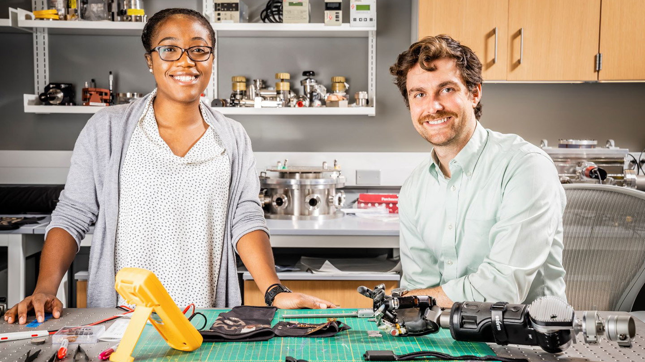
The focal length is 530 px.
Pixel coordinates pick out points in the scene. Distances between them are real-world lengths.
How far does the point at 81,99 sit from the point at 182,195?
1840 mm

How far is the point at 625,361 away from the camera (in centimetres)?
94

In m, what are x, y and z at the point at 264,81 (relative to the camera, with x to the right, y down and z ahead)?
(-0.33, -0.57, 3.01)

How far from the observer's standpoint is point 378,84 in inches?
120

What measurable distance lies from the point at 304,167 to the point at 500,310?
190 cm

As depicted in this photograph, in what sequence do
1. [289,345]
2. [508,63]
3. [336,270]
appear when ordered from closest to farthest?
[289,345] < [336,270] < [508,63]

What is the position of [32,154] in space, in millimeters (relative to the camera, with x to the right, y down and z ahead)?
(-1620, -149, 2967)

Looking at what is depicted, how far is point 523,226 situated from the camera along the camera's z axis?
1233 mm

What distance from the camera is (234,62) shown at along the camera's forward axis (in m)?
3.02

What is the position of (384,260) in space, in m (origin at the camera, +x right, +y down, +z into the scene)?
(0.29, 0.37, 2.46)

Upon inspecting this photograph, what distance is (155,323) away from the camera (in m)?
0.99

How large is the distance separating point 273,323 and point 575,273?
1.05m

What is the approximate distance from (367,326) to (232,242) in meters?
0.58

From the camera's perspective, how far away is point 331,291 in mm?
2254

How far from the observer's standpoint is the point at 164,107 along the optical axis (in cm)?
158

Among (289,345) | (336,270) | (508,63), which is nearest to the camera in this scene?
(289,345)

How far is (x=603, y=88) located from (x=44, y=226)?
9.79 feet

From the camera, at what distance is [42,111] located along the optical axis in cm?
276

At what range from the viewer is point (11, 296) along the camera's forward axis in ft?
7.51

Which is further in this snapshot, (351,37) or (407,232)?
(351,37)

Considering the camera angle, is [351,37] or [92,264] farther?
[351,37]

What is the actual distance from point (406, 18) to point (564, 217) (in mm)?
1696
